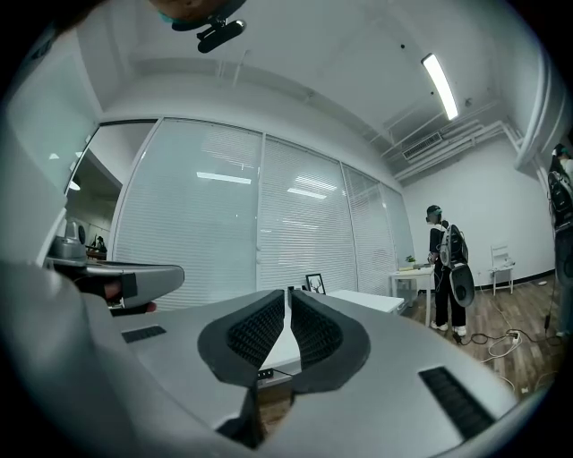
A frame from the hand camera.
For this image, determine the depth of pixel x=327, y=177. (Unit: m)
1.55 meters.
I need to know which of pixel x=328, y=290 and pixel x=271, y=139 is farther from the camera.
Pixel x=271, y=139.
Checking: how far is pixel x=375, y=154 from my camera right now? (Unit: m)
2.49 meters.
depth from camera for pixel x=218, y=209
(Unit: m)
0.95 meters.
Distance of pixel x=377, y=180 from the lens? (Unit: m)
2.13 meters.
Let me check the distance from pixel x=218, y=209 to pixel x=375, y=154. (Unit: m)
3.26 meters.
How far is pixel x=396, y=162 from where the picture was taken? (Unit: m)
2.64 meters.
